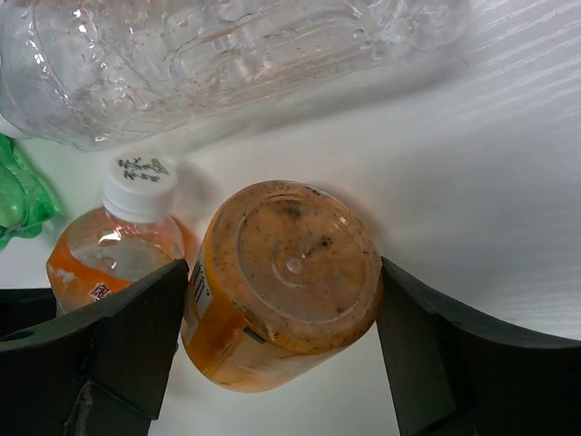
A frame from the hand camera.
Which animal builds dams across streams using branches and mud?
The beaver
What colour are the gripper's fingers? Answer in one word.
Black
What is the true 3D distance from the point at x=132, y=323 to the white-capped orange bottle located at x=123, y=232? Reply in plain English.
Roughly 9.4 centimeters.
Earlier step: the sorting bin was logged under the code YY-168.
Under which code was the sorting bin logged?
YY-168
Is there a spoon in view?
No, there isn't.
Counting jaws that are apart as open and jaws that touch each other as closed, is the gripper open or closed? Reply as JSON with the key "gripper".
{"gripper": "open"}
